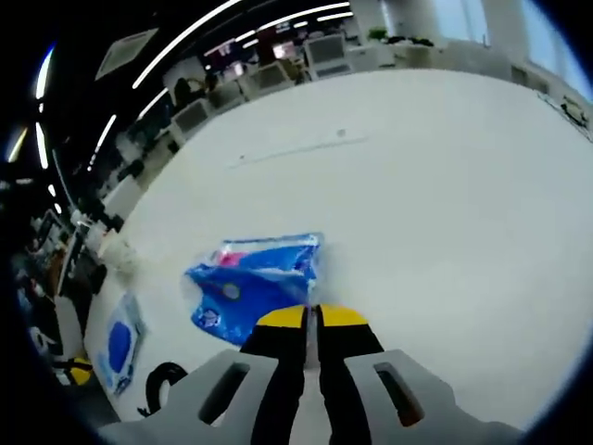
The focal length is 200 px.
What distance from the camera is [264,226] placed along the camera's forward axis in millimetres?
227

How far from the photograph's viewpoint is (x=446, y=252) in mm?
137

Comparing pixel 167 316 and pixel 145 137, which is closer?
pixel 167 316

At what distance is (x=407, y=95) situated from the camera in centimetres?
36.0

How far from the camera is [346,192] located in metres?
0.22

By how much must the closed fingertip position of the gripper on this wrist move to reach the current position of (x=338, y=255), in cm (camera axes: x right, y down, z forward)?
(1.9, -2.2, 4.6)

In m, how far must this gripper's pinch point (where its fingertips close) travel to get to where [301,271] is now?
0.02

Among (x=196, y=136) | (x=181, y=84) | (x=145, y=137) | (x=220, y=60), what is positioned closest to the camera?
(x=196, y=136)

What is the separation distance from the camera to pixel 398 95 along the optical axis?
1.213ft

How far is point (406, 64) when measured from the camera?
6.930 feet

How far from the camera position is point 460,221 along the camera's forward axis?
0.484ft

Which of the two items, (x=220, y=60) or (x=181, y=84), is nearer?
(x=181, y=84)

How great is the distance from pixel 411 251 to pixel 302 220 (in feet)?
0.39

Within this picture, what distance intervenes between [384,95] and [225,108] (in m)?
2.74

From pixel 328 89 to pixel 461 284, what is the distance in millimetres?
644

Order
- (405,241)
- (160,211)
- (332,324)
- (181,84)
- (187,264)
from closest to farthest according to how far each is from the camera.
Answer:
(332,324), (405,241), (187,264), (160,211), (181,84)

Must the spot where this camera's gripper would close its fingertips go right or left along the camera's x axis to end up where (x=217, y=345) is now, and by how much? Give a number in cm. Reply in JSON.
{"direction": "left", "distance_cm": 9.7}

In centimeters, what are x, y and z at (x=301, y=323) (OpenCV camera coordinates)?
(-0.2, 5.1, 8.5)

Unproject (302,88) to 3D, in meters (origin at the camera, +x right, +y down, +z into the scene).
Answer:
(-0.012, -0.521, 0.668)

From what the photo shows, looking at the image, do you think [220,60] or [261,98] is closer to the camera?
[261,98]

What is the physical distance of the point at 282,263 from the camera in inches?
5.89

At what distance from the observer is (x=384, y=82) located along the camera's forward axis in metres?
0.47

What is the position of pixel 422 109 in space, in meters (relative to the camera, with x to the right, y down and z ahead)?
(0.235, -0.217, 0.298)

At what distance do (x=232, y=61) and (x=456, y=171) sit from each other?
3.76 m

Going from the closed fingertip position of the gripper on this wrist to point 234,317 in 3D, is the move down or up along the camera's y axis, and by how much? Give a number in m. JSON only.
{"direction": "down", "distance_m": 0.033}

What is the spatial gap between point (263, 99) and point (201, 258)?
78.0 cm

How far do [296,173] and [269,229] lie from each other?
96mm
